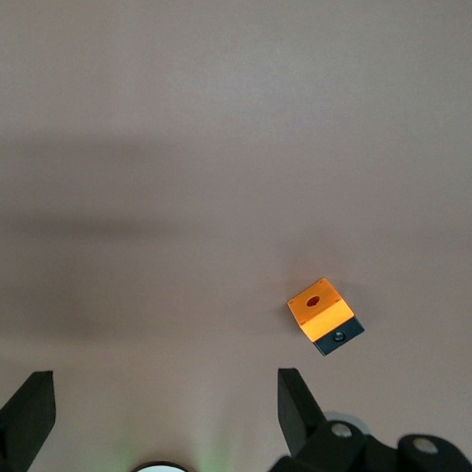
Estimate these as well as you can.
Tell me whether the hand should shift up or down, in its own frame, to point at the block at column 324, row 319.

It's down.

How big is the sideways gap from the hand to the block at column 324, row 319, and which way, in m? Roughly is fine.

From here, 0.20 m right.

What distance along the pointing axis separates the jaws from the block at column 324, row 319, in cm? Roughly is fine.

36 cm along the approach axis.

